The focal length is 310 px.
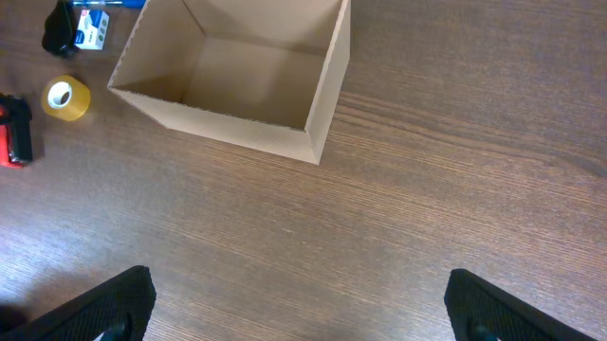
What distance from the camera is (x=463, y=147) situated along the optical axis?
319 mm

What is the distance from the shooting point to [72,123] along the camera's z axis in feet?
1.307

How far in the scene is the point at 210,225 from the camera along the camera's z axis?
34.1 centimetres

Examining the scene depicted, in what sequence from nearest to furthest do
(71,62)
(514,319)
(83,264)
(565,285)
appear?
(514,319), (565,285), (83,264), (71,62)

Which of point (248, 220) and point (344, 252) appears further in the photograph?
point (248, 220)

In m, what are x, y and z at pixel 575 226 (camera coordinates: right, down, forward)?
(0.259, 0.054, 0.288)

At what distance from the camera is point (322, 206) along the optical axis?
0.327m

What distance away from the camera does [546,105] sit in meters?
0.316

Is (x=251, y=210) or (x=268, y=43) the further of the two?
(x=268, y=43)

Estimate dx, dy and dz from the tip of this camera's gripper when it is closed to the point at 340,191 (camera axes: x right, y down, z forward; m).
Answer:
(0.043, -0.011, 0.233)

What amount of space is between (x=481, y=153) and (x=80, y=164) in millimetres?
468

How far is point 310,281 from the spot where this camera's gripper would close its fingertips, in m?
0.232

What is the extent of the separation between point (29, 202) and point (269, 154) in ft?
1.025

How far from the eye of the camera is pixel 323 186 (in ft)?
1.089

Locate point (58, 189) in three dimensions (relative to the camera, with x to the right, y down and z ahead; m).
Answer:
(-0.303, 0.026, 0.380)

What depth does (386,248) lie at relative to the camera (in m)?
0.308

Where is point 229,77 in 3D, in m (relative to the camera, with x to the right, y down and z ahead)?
(-0.087, -0.114, 0.378)

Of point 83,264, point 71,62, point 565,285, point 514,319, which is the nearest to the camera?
point 514,319

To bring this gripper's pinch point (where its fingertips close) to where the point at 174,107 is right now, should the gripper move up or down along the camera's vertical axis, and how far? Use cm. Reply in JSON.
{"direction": "up", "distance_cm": 9.0}

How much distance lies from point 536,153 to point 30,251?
1.895ft

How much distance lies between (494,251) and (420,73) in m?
0.200

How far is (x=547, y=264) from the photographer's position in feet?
0.932

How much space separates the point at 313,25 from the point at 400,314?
30.1cm

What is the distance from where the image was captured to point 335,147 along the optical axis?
0.339m

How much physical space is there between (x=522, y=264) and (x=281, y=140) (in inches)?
10.03

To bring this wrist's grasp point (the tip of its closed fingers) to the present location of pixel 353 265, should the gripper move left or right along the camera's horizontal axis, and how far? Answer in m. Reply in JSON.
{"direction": "right", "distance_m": 0.053}

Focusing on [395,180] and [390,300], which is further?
[395,180]
